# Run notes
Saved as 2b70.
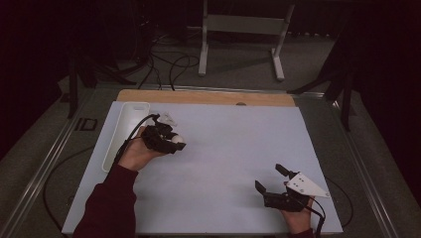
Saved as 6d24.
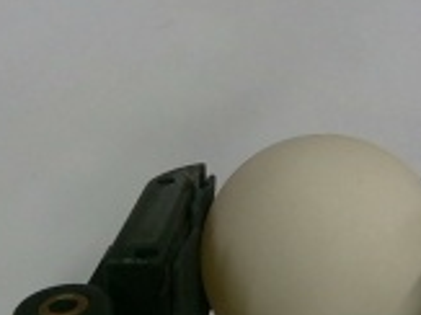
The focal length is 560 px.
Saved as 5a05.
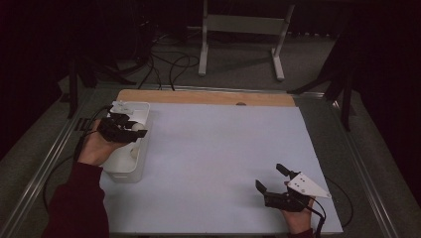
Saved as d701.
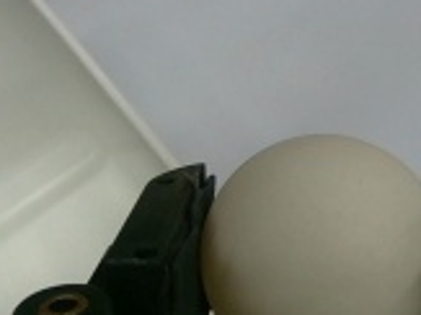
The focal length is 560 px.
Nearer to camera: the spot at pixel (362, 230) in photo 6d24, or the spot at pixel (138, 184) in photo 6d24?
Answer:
the spot at pixel (362, 230) in photo 6d24
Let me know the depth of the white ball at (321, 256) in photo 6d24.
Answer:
about 7.1 cm
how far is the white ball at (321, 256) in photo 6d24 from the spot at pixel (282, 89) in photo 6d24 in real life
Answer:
about 18.4 cm
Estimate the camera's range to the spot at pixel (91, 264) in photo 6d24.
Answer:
about 21.8 cm
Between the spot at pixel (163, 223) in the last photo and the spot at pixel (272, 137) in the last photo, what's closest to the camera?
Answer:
the spot at pixel (163, 223) in the last photo
